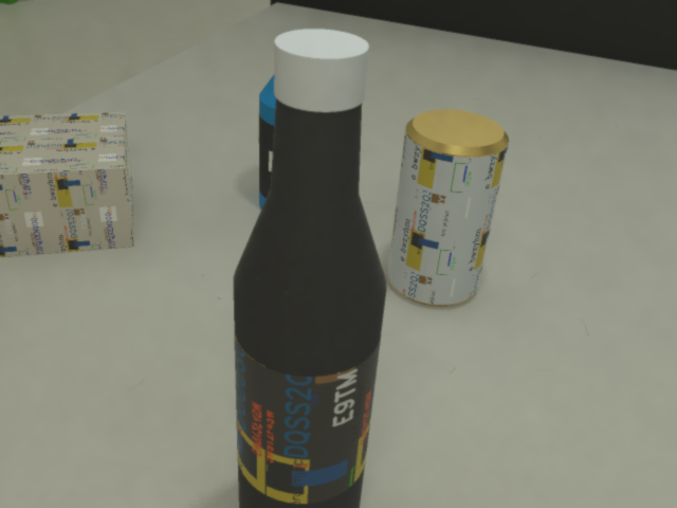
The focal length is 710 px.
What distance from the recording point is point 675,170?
27.58 inches

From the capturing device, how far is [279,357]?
10.30 inches

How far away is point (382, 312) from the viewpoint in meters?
0.274

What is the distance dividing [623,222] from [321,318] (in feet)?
1.440

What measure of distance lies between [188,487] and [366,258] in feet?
0.576

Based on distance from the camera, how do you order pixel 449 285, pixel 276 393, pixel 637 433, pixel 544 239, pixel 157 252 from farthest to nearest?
pixel 544 239 > pixel 157 252 > pixel 449 285 > pixel 637 433 > pixel 276 393

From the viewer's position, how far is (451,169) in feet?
1.415

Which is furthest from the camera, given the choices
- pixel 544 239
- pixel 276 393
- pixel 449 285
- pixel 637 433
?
pixel 544 239

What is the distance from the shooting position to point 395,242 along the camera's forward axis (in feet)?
1.603

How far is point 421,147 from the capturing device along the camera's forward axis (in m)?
0.435

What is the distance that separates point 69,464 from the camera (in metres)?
0.365

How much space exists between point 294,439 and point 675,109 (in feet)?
2.421

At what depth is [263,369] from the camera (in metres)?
0.269

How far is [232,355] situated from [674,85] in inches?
29.22

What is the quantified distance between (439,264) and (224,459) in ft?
0.620

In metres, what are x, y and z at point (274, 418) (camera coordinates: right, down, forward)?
(-0.025, 0.065, 0.281)

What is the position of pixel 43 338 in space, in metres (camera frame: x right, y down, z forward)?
(-0.184, 0.053, 0.443)

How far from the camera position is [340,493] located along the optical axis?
0.312m

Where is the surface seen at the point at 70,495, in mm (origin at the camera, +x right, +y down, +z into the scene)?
(-132, 119, 349)

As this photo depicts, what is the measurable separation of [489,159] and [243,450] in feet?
0.758

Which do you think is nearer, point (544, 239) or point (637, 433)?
point (637, 433)

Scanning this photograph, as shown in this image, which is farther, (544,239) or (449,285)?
(544,239)
